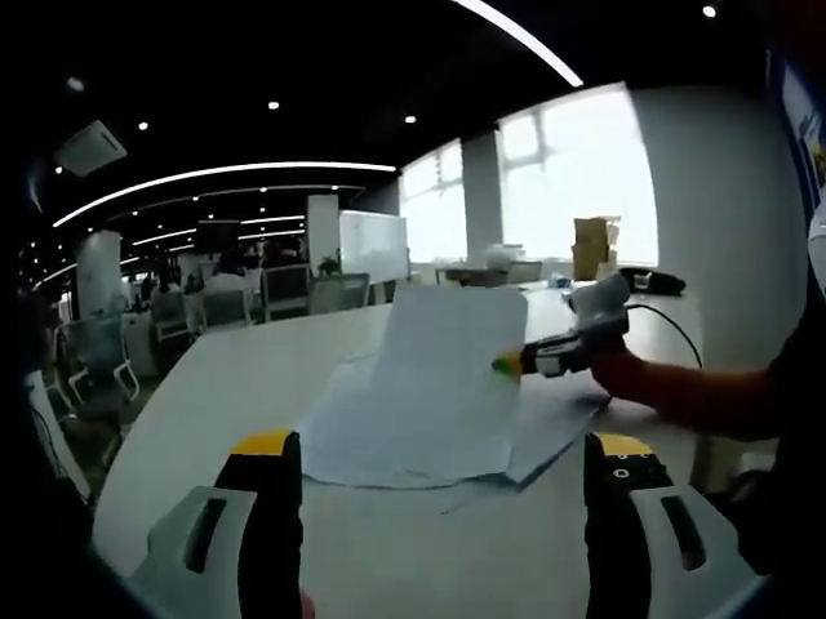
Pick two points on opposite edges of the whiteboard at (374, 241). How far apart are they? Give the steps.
Physical span ≈ 60.1 cm
Endpoints: (374, 213), (374, 283)
Span in the image = 283 - 213 = 70 px
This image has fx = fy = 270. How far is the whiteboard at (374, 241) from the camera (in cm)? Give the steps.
Depth = focal length × physical span / span in the image = 270 × 60.1 / 70 = 231.8 cm
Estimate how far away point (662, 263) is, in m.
1.701
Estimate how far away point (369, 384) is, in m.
0.407
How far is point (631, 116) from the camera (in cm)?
151.6
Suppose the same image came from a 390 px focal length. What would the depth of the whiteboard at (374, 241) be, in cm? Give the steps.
Depth = focal length × physical span / span in the image = 390 × 60.1 / 70 = 334.8 cm
